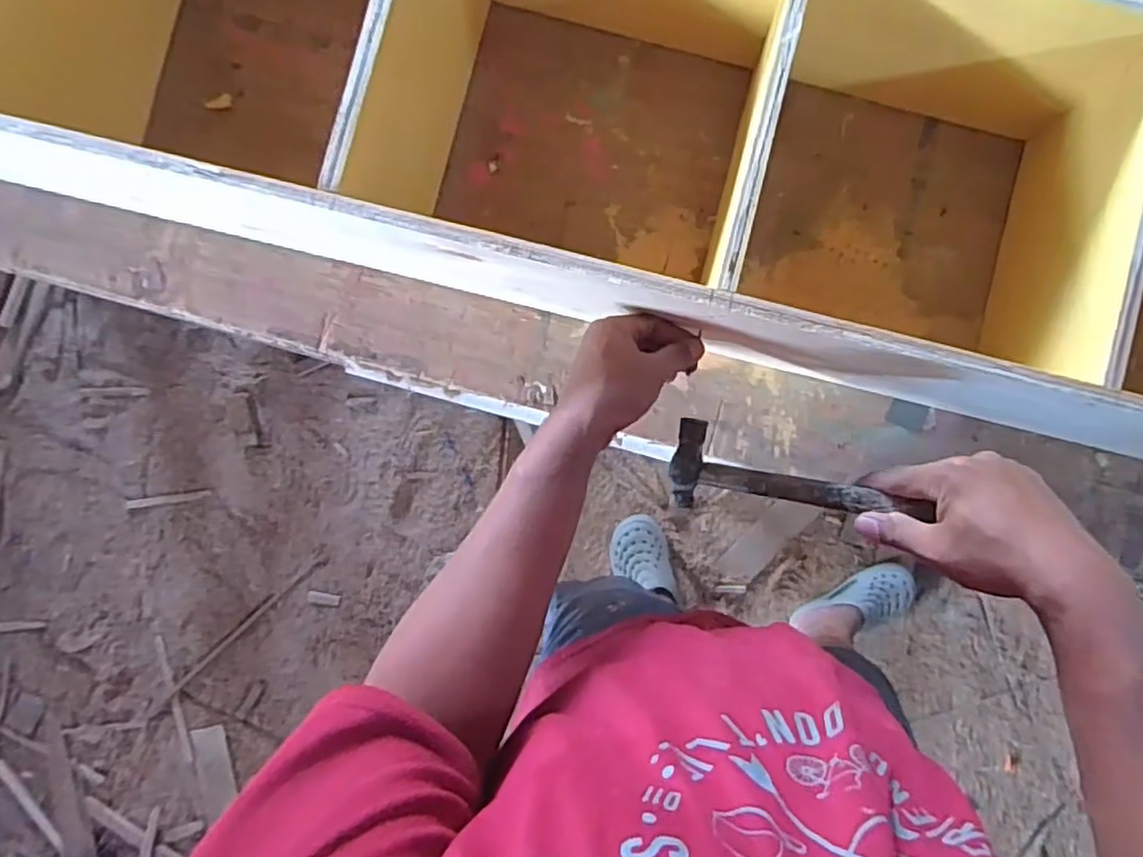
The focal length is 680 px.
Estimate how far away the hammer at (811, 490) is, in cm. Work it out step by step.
Opposite edges: (671, 488), (935, 505)
Actual size across the view ≈ 20.9 cm
Size in pixels = sqrt((935 - 671)^2 + (505 - 488)^2) = 265 px
Depth = focal length * actual size / size in pixels = 680 * 20.9 / 265 = 53.6 cm
